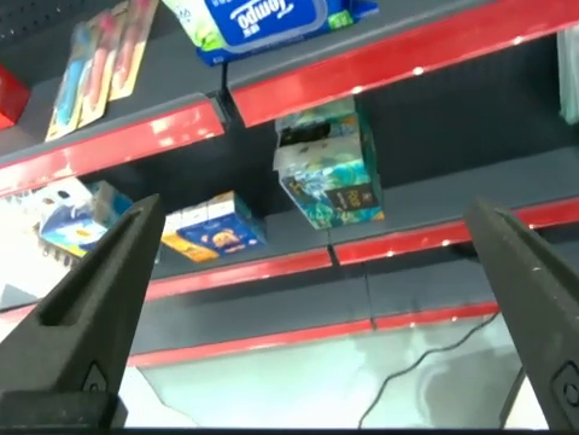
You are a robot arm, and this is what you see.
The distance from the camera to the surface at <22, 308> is 96.0 cm.
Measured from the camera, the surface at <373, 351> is 108.9 cm away.
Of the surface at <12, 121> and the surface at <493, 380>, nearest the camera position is the surface at <12, 121>.
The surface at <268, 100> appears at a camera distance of 40.1 cm.
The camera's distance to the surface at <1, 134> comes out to 52.6 cm.
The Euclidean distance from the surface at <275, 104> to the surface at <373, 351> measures 87.1 cm.
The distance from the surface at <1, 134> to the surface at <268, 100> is 37.6 cm.
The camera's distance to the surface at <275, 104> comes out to 40.3 cm.
